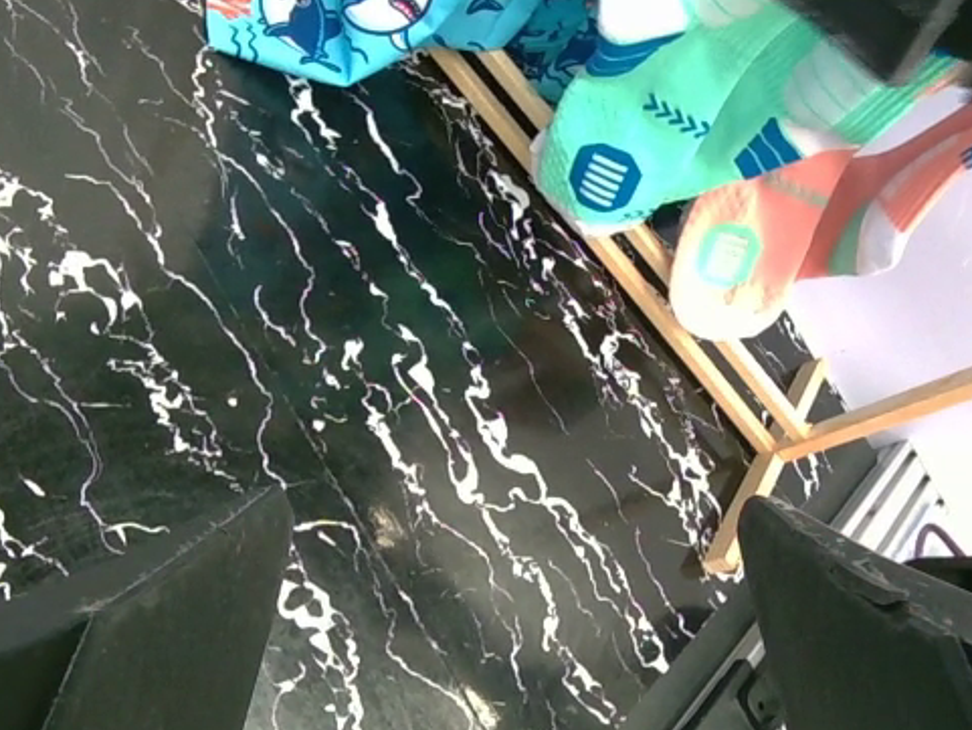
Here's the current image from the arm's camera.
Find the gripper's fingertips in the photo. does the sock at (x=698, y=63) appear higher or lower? Higher.
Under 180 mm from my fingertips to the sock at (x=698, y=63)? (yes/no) No.
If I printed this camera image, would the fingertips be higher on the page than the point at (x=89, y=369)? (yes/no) No.
